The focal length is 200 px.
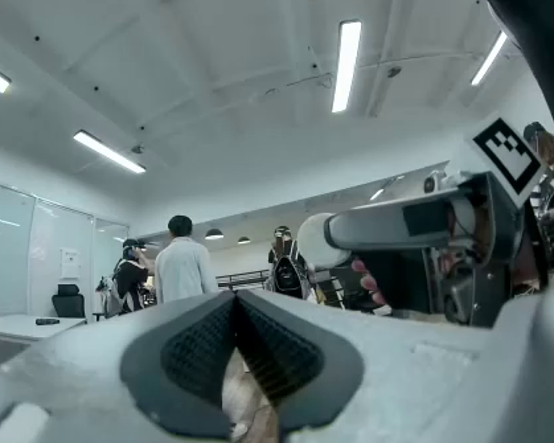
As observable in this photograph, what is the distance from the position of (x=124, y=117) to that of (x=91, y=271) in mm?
2624

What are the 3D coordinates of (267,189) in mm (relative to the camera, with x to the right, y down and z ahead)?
(-148, -539, 3405)

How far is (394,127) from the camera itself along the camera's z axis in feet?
11.102

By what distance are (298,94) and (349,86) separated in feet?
3.681

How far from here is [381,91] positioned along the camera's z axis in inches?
112.57

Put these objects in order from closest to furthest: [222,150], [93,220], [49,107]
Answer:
[49,107] < [93,220] < [222,150]

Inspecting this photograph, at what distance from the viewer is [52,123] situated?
1.566 metres

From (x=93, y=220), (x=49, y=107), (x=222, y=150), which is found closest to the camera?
(x=49, y=107)

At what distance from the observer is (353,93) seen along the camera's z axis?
2.940m

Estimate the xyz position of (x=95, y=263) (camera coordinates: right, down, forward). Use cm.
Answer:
(-292.4, 85.3, 248.7)

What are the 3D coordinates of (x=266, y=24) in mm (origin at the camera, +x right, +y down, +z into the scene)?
(12, -2247, 1656)

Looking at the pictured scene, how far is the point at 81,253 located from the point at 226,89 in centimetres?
343.1

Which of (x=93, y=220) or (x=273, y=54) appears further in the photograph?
(x=93, y=220)

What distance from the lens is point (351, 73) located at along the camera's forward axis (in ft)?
5.637

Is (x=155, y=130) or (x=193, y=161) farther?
(x=193, y=161)

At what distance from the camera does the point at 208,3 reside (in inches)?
48.59

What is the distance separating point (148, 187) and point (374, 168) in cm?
443.2

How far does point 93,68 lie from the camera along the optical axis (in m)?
1.340

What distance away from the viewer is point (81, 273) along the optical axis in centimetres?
217.5

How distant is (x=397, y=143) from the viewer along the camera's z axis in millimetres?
3348

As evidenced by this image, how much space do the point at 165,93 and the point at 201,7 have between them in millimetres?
1322

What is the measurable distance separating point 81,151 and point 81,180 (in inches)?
20.69

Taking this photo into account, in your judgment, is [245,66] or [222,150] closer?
[245,66]
